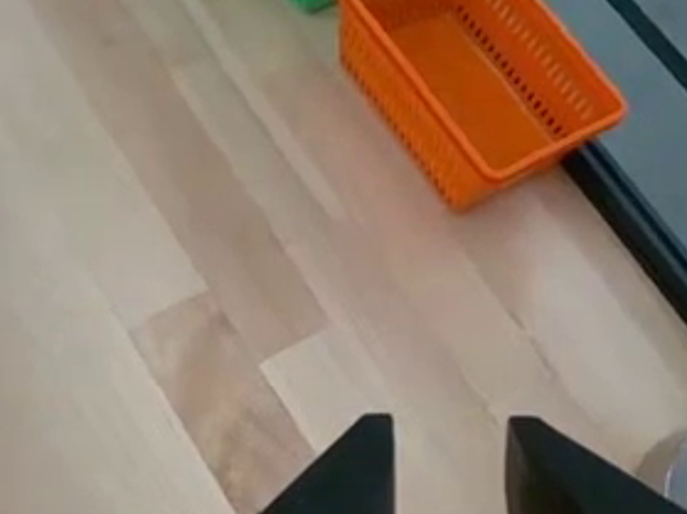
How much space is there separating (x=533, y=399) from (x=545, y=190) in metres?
0.140

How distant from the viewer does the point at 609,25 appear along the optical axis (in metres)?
1.839

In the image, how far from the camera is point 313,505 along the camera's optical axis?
75mm

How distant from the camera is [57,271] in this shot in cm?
40.7

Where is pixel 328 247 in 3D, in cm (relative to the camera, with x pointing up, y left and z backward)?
(0.5, 0.8, -44.7)

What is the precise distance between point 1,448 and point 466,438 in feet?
0.737

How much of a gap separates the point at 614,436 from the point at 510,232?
0.134 metres

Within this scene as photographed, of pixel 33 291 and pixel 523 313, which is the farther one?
pixel 523 313

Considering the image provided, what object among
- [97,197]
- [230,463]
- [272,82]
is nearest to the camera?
[230,463]

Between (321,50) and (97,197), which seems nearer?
(97,197)

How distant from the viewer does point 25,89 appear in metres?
0.453

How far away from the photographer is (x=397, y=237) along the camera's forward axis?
1.513 feet

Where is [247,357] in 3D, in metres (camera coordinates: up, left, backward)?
(-0.052, 0.048, -0.408)

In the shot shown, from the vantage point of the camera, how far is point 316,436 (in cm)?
39.6

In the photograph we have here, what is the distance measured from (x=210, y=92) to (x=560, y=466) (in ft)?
1.390

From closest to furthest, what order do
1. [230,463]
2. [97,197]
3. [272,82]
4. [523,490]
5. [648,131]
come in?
[523,490], [230,463], [97,197], [272,82], [648,131]

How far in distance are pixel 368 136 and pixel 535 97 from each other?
0.364 ft

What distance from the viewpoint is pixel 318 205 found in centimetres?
45.9

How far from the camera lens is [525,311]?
457 millimetres

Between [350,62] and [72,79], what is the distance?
6.28 inches

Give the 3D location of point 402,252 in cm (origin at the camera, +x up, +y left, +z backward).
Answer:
(0.2, -3.4, -45.7)

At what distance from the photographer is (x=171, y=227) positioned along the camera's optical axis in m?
0.432
